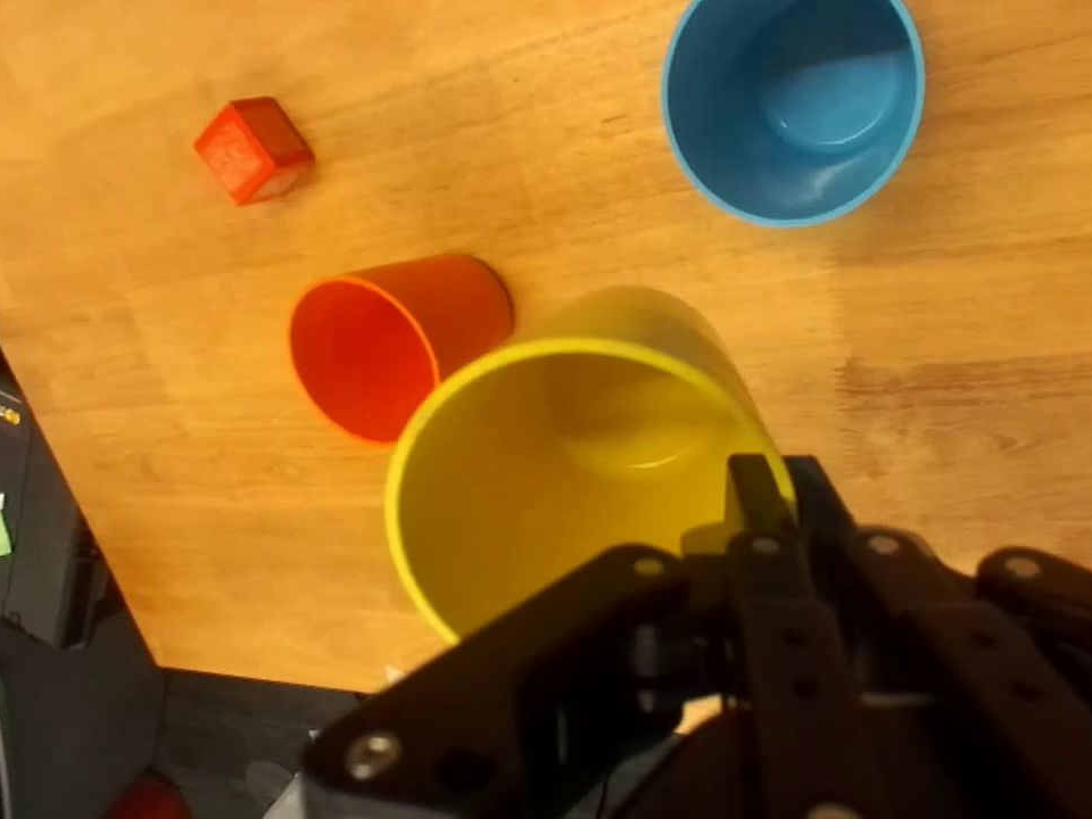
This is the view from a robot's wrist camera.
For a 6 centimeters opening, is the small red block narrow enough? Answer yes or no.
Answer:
Yes
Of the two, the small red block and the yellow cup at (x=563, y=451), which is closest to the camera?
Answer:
The yellow cup
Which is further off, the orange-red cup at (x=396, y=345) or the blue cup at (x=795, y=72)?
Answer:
The orange-red cup
